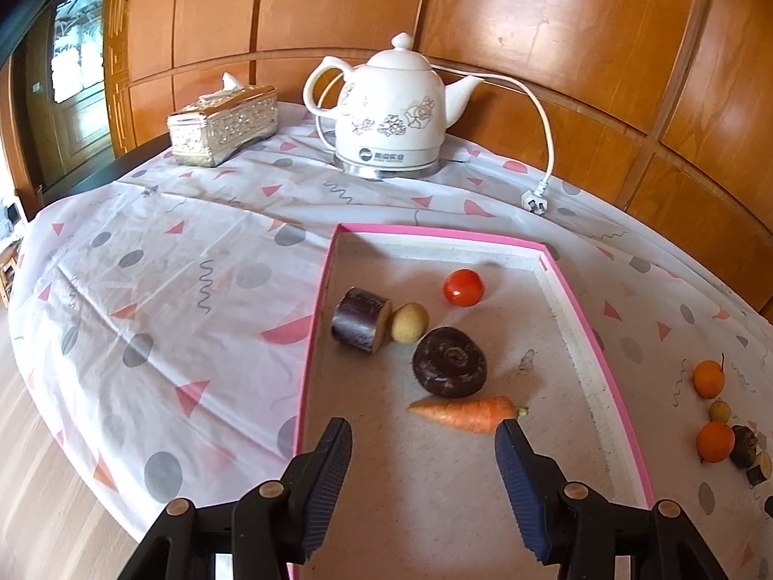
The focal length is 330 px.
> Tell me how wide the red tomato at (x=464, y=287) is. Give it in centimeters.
About 3.1 cm across.
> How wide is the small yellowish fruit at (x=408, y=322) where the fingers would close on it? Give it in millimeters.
23 mm or so.
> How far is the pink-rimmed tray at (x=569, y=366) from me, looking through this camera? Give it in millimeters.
Somewhere near 228 mm.
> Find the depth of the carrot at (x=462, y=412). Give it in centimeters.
About 17.6 cm.
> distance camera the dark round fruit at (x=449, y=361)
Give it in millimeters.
The depth is 187 mm.
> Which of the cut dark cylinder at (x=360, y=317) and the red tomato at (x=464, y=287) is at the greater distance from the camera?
Farther: the red tomato
